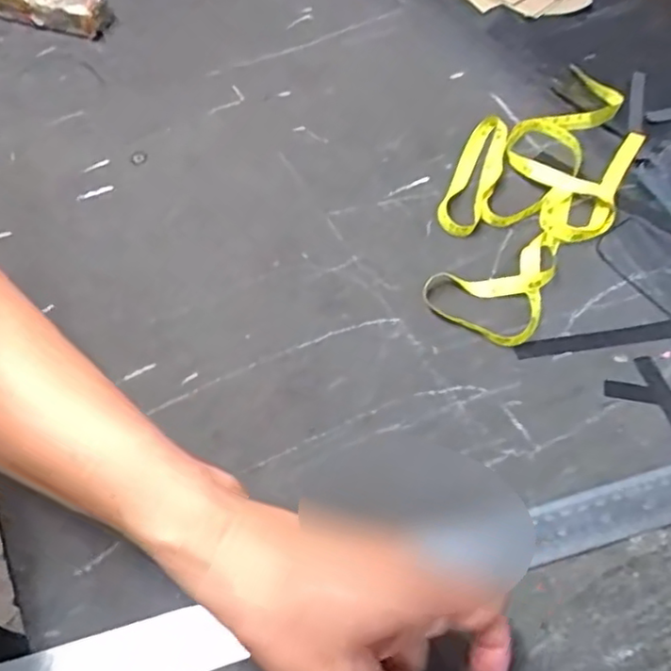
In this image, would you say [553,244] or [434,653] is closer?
[434,653]

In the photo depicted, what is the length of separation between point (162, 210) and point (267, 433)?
0.212 meters

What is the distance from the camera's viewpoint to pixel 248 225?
19.46 inches

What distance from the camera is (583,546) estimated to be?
13.83 inches

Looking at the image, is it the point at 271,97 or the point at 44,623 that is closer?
the point at 44,623

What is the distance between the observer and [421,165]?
52.5 centimetres

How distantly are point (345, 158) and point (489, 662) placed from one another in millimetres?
384

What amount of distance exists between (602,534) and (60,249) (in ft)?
1.352

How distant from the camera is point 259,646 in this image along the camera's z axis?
25.7 cm

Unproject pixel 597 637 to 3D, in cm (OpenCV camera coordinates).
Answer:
(13.0, 15.1, 32.8)

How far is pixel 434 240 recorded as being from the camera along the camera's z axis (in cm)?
48.3

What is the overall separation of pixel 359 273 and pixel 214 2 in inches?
17.61

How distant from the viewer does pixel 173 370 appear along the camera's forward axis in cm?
42.3

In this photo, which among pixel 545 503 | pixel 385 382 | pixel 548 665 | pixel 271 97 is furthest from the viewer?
pixel 271 97

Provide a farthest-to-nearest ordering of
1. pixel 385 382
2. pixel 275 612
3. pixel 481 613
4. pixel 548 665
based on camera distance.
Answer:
1. pixel 385 382
2. pixel 548 665
3. pixel 481 613
4. pixel 275 612

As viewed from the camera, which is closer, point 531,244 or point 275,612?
point 275,612

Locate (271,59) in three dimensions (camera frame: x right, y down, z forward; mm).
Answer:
(-59, -254, 606)

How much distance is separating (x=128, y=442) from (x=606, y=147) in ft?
1.446

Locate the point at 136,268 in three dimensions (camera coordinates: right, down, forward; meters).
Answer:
(-0.146, -0.049, 0.481)

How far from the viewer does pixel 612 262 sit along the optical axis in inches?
18.31

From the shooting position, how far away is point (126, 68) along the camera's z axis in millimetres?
620

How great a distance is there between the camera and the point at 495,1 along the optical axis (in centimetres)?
69.9

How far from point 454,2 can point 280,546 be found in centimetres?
63.5
